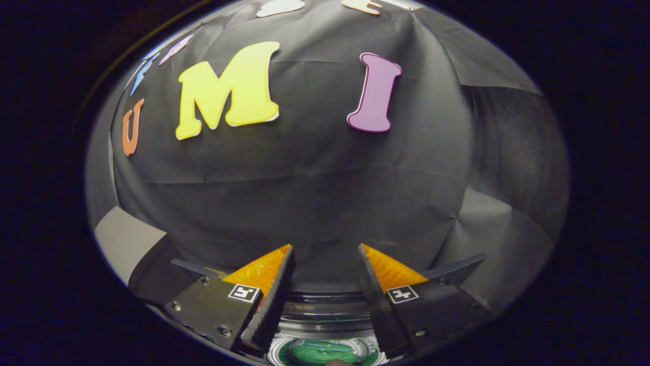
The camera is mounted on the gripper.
Along the viewing direction, how far away is point (x=395, y=247)? Use a full sentence.
Relative to the camera, point (x=395, y=247) sits at a depth of 567 mm.

Say how far point (x=395, y=247) is from point (x=309, y=244). Use a full sentence.
A straight line from point (x=395, y=247) to point (x=309, y=244) would be 341 mm long.

So how far away from us is the black cloth wall seen at (x=315, y=193) in this picture? Use a full sentence.
The black cloth wall seen at (x=315, y=193) has a depth from the camera of 476 mm.

Order point (x=424, y=264) and point (x=455, y=240) by distance to the camera: which is closest? Use a full sentence.
Point (x=424, y=264) and point (x=455, y=240) differ in depth, and the closer of them is point (x=455, y=240).

Point (x=204, y=205) — depth? Use a full sentence.
From the lens, point (x=204, y=205) is about 440 mm away.

i need the depth for point (x=351, y=152)
Use a full sentence.
The range from the camera to point (x=351, y=152) is 433 mm.

